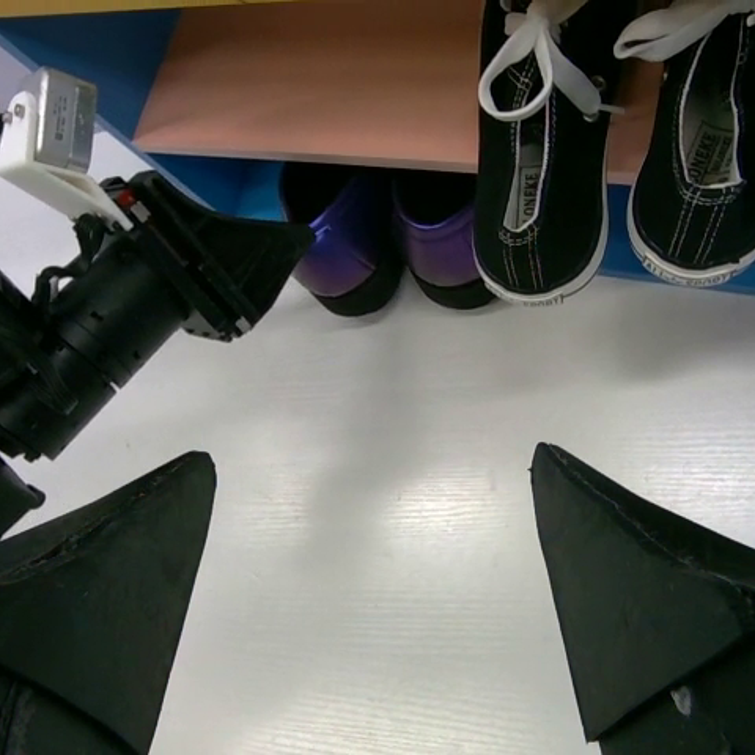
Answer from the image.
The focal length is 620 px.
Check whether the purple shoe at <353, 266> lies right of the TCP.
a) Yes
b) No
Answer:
b
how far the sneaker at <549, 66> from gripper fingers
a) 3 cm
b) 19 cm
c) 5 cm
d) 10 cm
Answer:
b
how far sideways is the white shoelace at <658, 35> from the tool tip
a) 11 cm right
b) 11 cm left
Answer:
a
